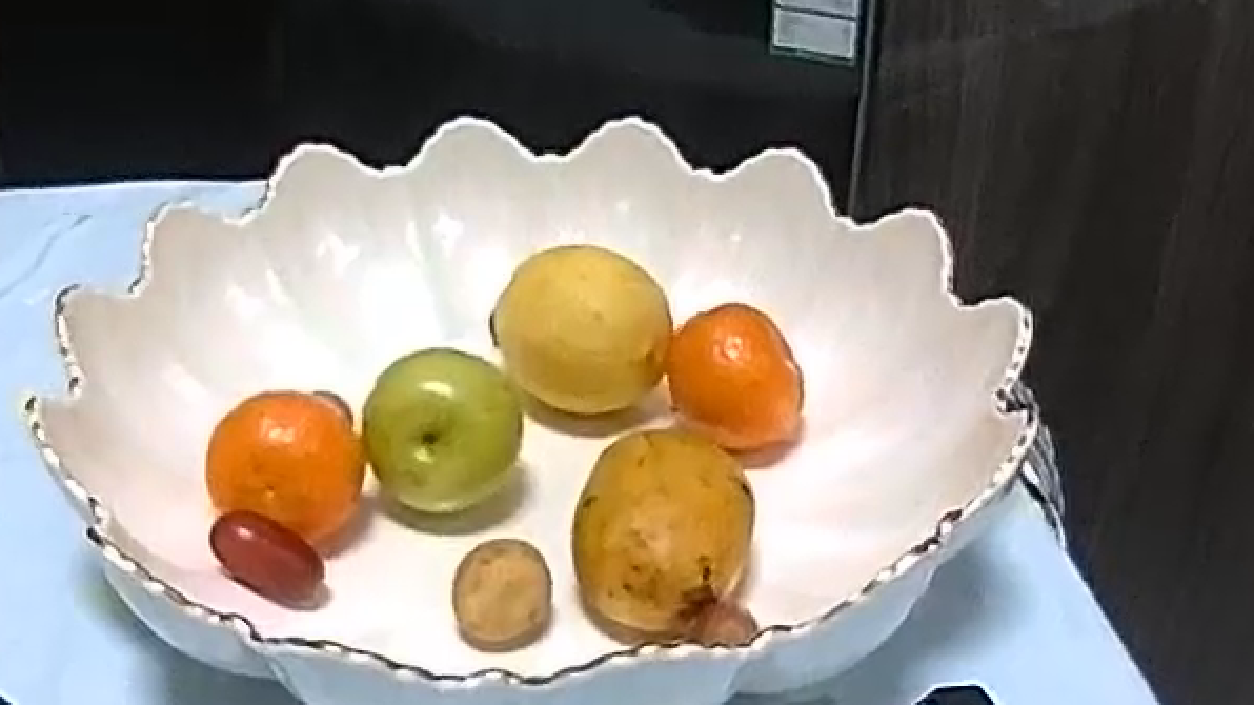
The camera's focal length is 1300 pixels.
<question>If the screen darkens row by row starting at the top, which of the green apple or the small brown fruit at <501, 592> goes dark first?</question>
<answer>the green apple</answer>
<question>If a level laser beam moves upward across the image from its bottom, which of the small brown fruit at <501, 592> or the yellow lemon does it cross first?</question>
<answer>the small brown fruit</answer>
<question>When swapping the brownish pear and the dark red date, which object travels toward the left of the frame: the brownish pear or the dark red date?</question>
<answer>the brownish pear</answer>
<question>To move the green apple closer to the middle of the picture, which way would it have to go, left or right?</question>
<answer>right</answer>
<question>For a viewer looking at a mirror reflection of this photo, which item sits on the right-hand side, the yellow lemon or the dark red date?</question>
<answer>the dark red date</answer>
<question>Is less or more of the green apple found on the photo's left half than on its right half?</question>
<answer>more</answer>
